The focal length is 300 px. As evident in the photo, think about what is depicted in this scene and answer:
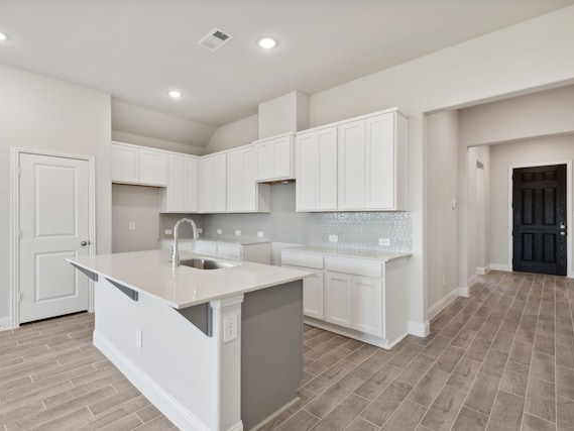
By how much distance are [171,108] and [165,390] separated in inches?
158

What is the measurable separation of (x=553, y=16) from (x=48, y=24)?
14.0 ft

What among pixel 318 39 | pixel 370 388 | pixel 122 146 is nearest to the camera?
pixel 370 388

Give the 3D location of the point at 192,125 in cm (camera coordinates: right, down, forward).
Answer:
(-171, -162, 536)

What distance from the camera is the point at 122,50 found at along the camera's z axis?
299cm

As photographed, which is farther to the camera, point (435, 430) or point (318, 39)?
point (318, 39)

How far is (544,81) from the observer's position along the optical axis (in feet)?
8.61

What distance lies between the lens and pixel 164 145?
17.8 ft

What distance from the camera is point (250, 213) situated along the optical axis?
16.5 ft

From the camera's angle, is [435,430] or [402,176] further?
[402,176]

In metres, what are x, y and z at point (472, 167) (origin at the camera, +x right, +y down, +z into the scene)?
(3.29, -0.86, 5.53)

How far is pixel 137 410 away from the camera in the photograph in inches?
78.2

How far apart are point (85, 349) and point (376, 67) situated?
422 cm

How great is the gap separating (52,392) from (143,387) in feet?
2.27

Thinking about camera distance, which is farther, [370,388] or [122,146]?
[122,146]

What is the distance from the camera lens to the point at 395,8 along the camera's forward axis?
2.45 metres

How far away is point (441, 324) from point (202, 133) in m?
4.86

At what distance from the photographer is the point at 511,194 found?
6.72m

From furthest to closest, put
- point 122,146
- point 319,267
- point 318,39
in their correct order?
point 122,146 > point 319,267 > point 318,39

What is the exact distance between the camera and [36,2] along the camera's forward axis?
2.26 metres

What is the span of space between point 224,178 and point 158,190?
4.20ft

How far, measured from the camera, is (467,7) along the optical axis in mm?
2473

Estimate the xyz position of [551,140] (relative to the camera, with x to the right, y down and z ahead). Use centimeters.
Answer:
(525, -149, 626)
